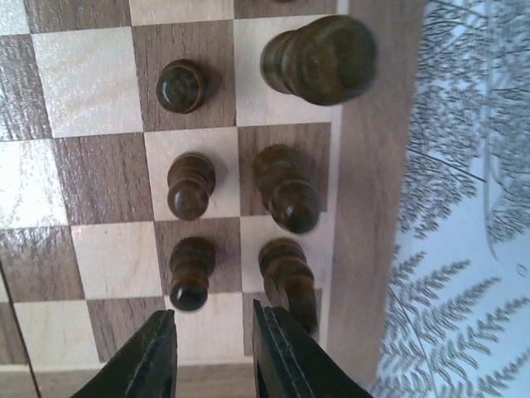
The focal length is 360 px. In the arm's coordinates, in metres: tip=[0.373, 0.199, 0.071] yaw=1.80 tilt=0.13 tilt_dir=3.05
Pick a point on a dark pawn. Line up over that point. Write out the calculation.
Dark pawn: pixel (191, 263)
Where the gripper would land: (218, 265)
Gap right in the image ≈ -0.009 m
Gap up in the image ≈ 0.007 m
Image right, in the arm's axes = (cos(yaw), sin(yaw)) = (cos(1.80), sin(1.80)) = (-0.227, 0.974)
Image up, in the arm's axes = (-sin(yaw), cos(yaw)) = (-0.974, -0.227)
Move = gap right × image right + gap up × image up = -0.009 × (-0.227, 0.974) + 0.007 × (-0.974, -0.227) = (-0.005, -0.010) m
New position = tip + move = (0.373, 0.199) + (-0.005, -0.010) = (0.368, 0.189) m
Length of the move = √((-0.005)² + (-0.010)²) = 0.011 m
Lined up before moving (within 0.02 m)? 0.011 < 0.02, so yes
